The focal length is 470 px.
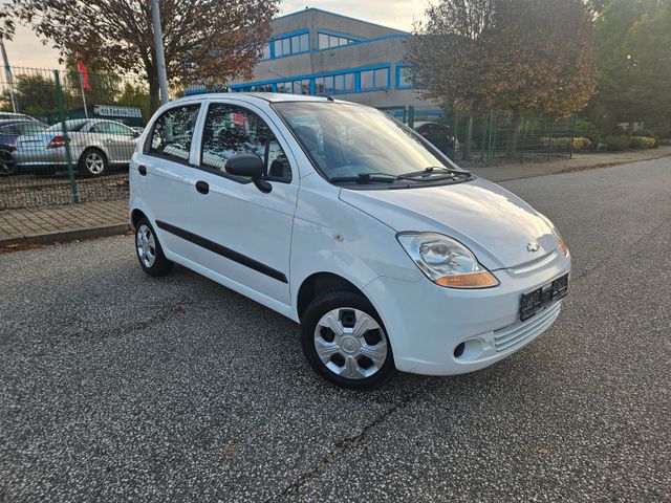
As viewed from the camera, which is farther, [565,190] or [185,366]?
[565,190]

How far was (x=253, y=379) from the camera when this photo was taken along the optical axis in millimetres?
2953

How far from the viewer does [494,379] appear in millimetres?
2951

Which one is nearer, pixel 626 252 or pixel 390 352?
pixel 390 352

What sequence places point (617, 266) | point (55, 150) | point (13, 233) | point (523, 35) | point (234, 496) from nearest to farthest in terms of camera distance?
point (234, 496) → point (617, 266) → point (13, 233) → point (55, 150) → point (523, 35)

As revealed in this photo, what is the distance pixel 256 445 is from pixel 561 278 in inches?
80.0

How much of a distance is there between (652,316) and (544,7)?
1644cm

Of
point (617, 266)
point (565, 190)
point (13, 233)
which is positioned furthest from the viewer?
point (565, 190)

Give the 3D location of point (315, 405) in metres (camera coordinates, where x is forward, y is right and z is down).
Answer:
(2.69, -0.12, 0.88)

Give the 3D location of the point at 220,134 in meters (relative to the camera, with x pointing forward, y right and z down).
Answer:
(3.70, -0.90, -0.92)

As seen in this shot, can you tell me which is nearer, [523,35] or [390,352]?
[390,352]

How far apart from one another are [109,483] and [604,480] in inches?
87.0

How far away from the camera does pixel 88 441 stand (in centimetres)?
236

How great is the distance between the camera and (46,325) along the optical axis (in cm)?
375

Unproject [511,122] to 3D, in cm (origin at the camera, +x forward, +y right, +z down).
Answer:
(2044, 761, -561)

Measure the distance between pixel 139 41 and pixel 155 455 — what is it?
999cm

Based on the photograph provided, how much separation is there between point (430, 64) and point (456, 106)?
1.93 m

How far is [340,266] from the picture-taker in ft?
8.73

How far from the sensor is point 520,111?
19.0 meters

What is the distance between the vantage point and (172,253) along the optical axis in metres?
4.35

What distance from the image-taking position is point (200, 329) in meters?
3.67

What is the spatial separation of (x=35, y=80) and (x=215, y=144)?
5.98 meters

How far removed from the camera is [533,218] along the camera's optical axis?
10.2ft
